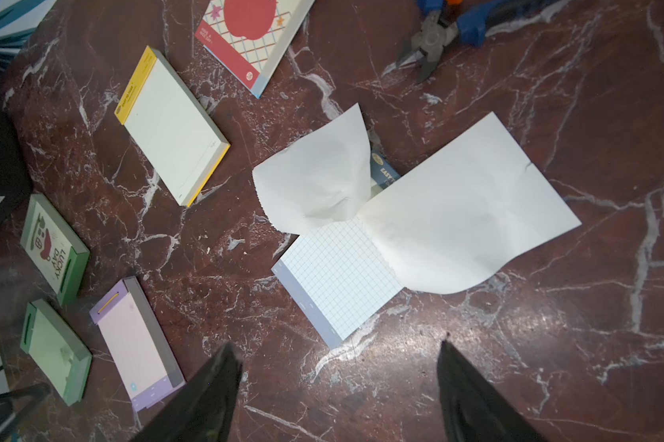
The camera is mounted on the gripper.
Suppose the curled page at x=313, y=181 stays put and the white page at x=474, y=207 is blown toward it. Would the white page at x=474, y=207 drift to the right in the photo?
no
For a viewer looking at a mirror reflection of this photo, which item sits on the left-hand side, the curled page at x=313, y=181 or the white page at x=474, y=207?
the white page
